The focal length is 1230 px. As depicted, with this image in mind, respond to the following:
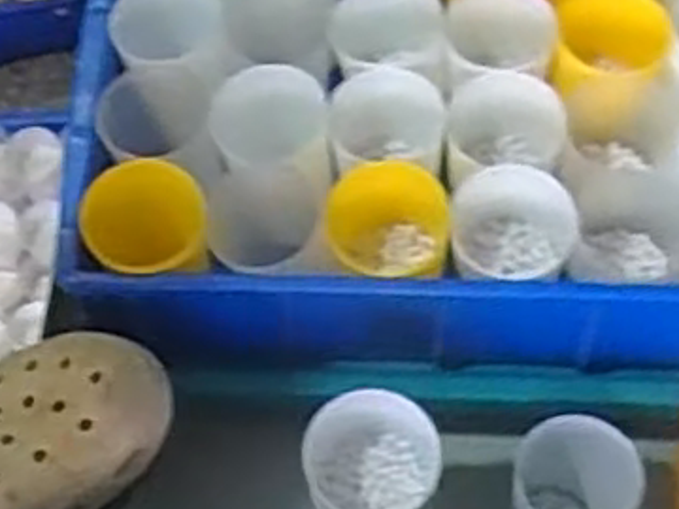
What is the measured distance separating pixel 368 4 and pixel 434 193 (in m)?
0.117

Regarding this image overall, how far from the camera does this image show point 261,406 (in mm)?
682

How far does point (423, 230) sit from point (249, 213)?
0.326 ft

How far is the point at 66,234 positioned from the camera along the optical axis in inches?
24.74

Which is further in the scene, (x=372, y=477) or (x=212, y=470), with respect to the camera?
(x=212, y=470)

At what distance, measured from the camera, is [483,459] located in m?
0.727

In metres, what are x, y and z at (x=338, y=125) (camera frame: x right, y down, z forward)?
(-0.001, -0.071, 0.672)

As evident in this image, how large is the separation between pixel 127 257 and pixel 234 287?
6.8 centimetres

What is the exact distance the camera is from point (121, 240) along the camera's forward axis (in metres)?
0.642

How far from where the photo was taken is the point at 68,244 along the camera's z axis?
63.1 centimetres

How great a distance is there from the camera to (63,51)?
1.505 metres

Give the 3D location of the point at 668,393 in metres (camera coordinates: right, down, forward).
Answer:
(0.177, 0.074, 0.660)

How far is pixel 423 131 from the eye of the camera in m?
0.681

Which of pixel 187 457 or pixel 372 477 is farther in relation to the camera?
pixel 187 457

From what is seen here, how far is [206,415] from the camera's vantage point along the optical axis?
68.0 centimetres

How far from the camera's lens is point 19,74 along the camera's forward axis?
1504 mm

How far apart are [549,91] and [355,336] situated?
170mm

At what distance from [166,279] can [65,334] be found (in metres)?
0.060

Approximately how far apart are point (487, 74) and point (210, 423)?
0.245m

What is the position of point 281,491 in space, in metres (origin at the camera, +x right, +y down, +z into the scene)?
(-0.033, 0.134, 0.695)
